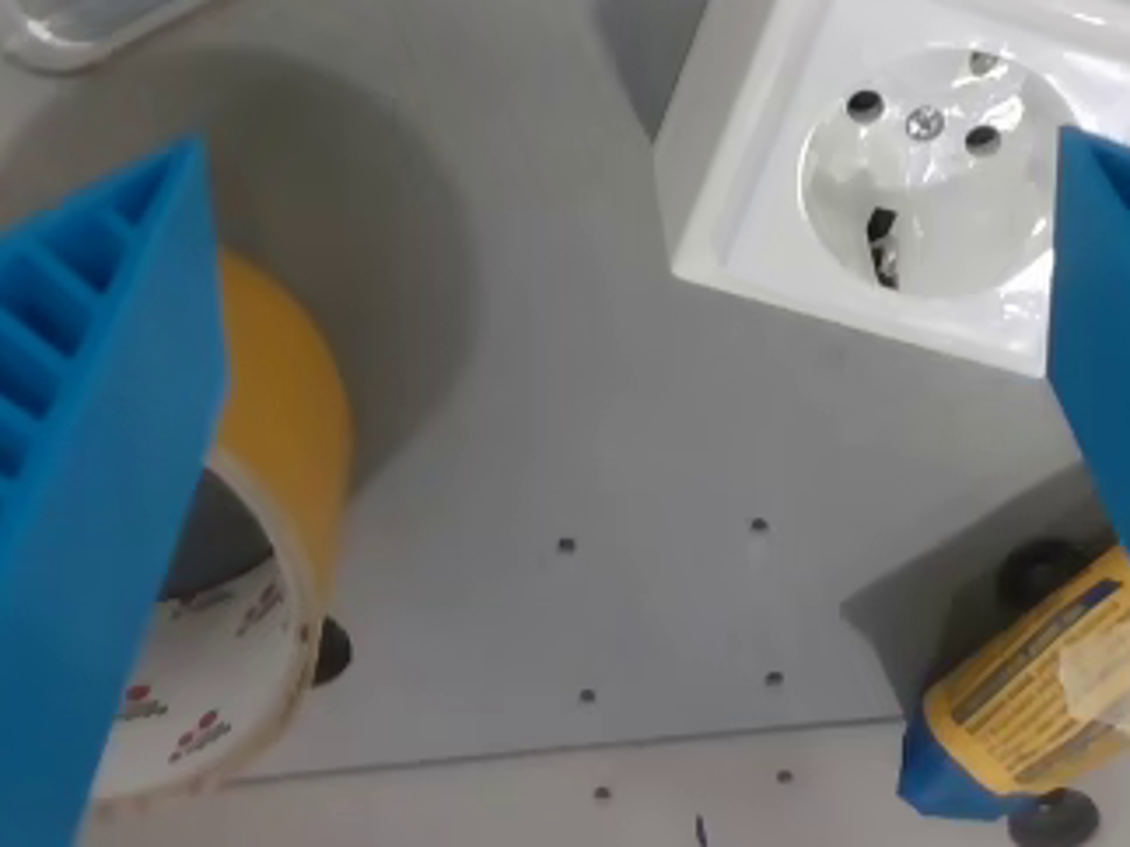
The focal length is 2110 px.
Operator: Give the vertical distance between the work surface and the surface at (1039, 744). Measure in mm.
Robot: 32 millimetres
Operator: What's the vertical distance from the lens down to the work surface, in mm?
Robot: 317 millimetres
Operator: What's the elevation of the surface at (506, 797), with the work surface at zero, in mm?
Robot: 0 millimetres
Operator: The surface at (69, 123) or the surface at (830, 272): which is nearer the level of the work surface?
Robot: The surface at (69, 123)
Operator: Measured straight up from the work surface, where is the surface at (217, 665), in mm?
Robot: 28 millimetres
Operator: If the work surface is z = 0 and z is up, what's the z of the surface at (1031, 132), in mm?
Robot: 36 millimetres
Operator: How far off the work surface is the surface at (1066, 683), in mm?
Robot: 30 millimetres
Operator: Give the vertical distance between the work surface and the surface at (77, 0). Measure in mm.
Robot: 19 millimetres
